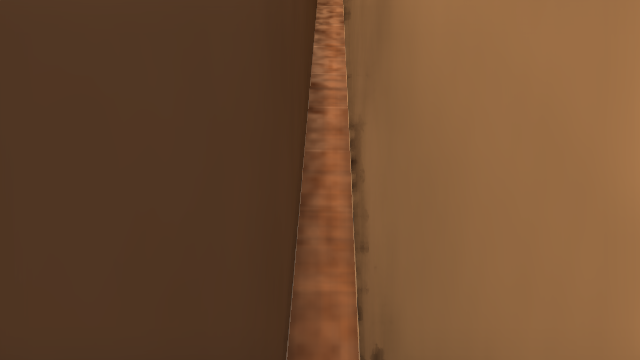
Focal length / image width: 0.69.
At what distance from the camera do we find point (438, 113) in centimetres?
21.4

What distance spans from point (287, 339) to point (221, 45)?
50.8 cm

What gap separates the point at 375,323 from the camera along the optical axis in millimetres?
441

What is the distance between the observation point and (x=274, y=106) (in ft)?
1.28

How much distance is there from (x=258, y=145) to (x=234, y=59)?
0.303 ft

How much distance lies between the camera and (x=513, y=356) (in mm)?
124

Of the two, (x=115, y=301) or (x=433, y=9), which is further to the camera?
(x=433, y=9)

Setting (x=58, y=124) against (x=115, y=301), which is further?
(x=115, y=301)

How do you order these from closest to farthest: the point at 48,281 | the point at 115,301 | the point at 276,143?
the point at 48,281 → the point at 115,301 → the point at 276,143

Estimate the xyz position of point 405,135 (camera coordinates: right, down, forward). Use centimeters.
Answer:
(5.8, -3.0, 30.2)

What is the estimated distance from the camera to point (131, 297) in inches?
4.21

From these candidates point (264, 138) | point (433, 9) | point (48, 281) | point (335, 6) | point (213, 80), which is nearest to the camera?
point (48, 281)

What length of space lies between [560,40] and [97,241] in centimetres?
11.2

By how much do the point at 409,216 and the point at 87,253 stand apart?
219 mm

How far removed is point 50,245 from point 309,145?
35.43 inches

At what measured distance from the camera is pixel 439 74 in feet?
0.70

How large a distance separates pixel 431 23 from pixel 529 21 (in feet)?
0.40

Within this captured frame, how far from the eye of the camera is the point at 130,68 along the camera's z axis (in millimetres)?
103

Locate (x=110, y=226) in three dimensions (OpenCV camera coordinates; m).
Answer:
(-0.045, 0.010, 0.095)

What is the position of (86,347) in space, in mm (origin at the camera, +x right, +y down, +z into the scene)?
(-46, 33, 87)

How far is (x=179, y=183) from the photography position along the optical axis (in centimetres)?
14.0

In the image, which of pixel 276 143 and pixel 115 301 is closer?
pixel 115 301

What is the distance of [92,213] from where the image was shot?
0.09 metres
